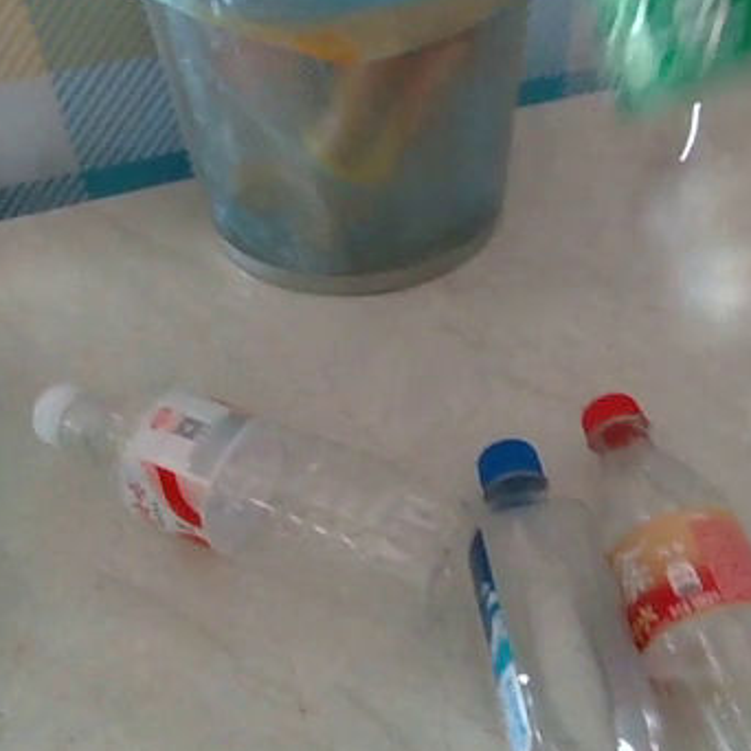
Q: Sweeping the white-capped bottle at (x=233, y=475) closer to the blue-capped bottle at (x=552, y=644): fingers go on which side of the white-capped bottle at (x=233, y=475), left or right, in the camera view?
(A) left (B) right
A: A
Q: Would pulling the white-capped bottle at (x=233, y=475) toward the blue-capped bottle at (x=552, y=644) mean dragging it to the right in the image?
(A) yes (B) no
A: A
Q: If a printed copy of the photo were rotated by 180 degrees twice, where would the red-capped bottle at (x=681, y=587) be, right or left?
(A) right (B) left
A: A
